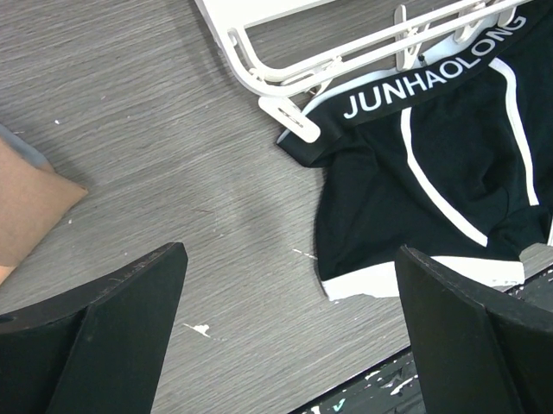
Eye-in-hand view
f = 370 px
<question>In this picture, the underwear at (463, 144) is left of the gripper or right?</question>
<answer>Right, no doubt.</answer>
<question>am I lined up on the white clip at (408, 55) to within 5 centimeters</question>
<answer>no</answer>
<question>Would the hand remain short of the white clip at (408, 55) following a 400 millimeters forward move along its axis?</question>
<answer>no</answer>
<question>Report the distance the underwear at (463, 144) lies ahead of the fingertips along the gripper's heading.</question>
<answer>It's 174 millimeters.</answer>
